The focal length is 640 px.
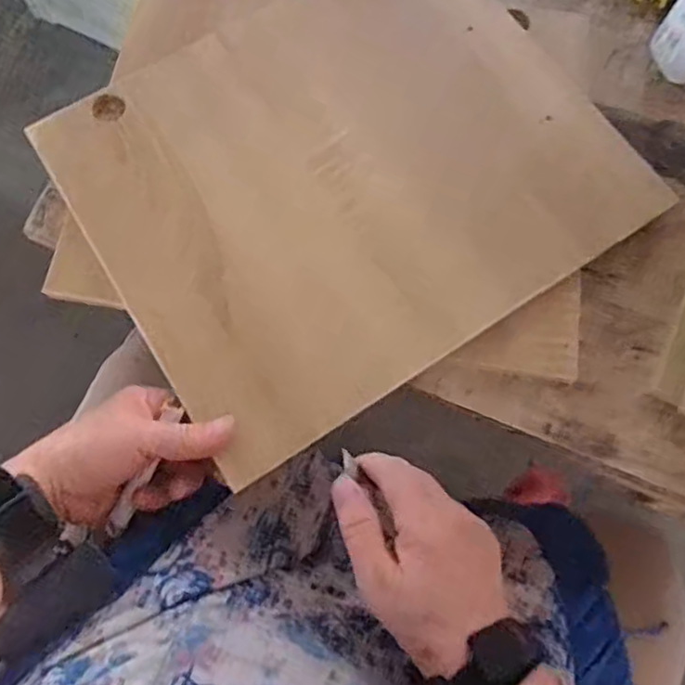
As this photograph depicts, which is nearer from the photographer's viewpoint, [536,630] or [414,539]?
[414,539]

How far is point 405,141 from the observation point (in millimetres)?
470

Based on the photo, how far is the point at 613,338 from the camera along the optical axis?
46.4 cm

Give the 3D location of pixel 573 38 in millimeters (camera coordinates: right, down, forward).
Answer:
(190, -252, 522)

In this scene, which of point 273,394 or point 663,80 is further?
point 663,80

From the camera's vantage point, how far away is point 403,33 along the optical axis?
49.1 centimetres

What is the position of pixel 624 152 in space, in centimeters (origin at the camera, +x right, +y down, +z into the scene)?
(20.8, -14.1, 47.5)

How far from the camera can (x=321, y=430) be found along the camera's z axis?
1.358ft

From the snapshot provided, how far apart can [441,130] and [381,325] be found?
15.8 centimetres

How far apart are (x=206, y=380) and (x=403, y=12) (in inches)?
12.96

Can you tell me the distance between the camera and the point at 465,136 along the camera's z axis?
47.2 centimetres

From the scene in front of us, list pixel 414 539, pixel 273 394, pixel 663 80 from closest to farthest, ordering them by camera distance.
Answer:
pixel 414 539, pixel 273 394, pixel 663 80

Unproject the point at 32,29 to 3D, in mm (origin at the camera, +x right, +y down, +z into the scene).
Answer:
(-778, -784, 1519)

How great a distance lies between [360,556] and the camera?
14.23 inches

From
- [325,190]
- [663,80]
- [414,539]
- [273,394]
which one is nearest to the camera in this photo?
[414,539]

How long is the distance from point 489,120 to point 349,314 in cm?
18.6

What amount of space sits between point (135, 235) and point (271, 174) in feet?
0.353

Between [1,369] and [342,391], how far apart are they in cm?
138.6

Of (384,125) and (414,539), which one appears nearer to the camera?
(414,539)

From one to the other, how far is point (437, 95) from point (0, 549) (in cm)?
41.6

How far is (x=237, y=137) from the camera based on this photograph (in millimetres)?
470

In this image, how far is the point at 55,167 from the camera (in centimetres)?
45.0

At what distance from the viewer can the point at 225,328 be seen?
431mm
